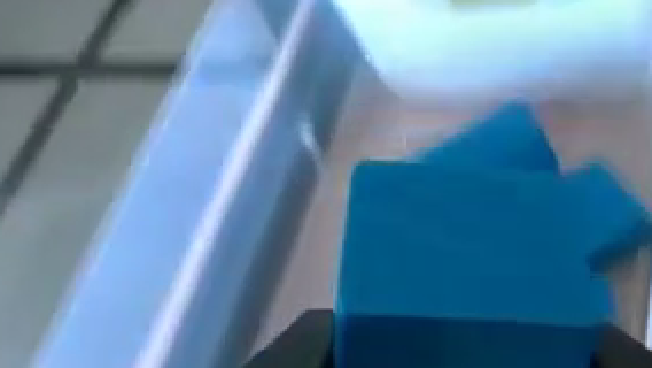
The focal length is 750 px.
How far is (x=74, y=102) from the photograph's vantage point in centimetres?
186.7

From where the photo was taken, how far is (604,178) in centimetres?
22.5

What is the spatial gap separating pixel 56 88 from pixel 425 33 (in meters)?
1.835

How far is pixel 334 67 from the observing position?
11.08 inches

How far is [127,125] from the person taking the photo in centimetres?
174.2

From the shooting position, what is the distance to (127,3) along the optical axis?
2.047 meters

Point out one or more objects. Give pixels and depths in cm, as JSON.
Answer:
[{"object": "darker blue block", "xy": [469, 307], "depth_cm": 8.1}]

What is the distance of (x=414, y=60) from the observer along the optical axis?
27.0 centimetres

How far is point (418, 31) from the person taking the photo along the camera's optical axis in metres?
0.256

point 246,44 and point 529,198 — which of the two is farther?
point 246,44

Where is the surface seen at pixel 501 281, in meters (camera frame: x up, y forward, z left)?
(-0.011, 0.085, -0.020)

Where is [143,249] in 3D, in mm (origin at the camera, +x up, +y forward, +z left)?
(-18, 207, 50)

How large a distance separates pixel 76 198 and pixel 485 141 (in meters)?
1.545

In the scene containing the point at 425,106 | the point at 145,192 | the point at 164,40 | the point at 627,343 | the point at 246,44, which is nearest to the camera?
the point at 627,343

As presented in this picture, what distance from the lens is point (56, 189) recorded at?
5.588 ft

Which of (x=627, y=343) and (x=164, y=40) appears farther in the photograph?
(x=164, y=40)

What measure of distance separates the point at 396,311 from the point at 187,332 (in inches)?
6.08

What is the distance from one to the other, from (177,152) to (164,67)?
5.427 ft
